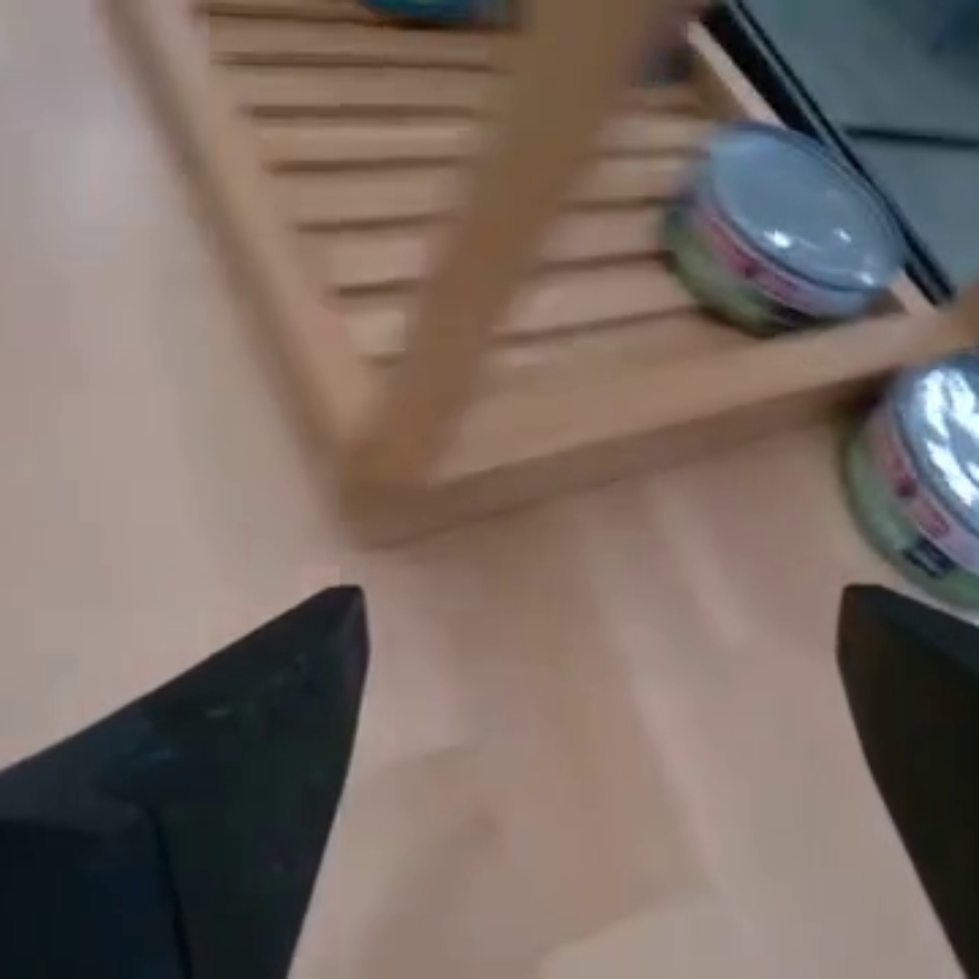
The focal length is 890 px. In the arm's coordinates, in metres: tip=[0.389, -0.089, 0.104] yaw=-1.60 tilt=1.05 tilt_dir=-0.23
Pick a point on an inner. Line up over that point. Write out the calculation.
Inner: at (787, 232)
Spot straight below the gripper: (400, 863)
Offset right in the image ≈ 0.111 m
Offset up in the image ≈ 0.210 m
Image right, in the arm's axes = (cos(yaw), sin(yaw)) = (cos(-1.60), sin(-1.60)) = (-0.029, -1.000)
Image up, in the arm's axes = (-sin(yaw), cos(yaw)) = (1.000, -0.029)
Move = offset right × image right + offset up × image up = 0.111 × (-0.029, -1.000) + 0.210 × (1.000, -0.029) = (0.207, -0.117) m
Target = tip + move = (0.389, -0.089) + (0.207, -0.117) = (0.596, -0.206) m
Length of the move = √(0.207² + (-0.117)²) = 0.238 m
Lined up already (within 0.02 m)? 0.238 ≥ 0.02, so no
